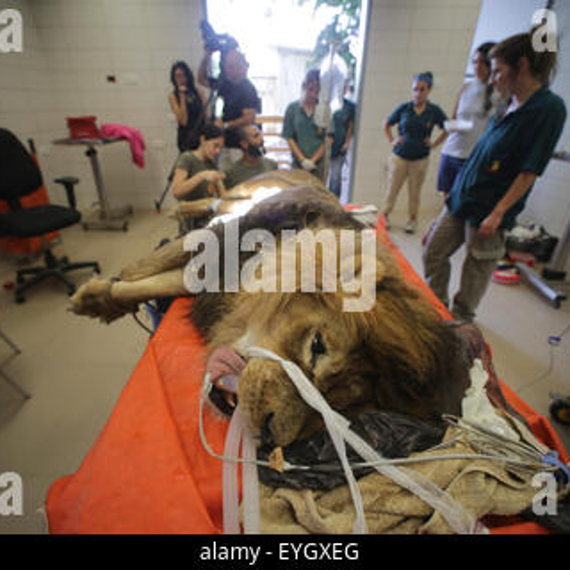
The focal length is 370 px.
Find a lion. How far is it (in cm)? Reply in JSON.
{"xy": [307, 323], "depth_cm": 70.4}
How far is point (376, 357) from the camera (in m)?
0.731
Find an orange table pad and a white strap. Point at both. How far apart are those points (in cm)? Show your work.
Orange table pad: at (171, 449), depth ≈ 69.3 cm
White strap: at (371, 455), depth ≈ 63.0 cm
Gap in the image plane ≈ 35.8 cm
Depth gap = 69.3 − 63.0 = 6.3 cm
Straight-line distance = √(gap in the image plane² + depth gap²) = √(35.8² + 6.3²) = 36.4 cm
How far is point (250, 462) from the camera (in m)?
0.648
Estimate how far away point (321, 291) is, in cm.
74.6
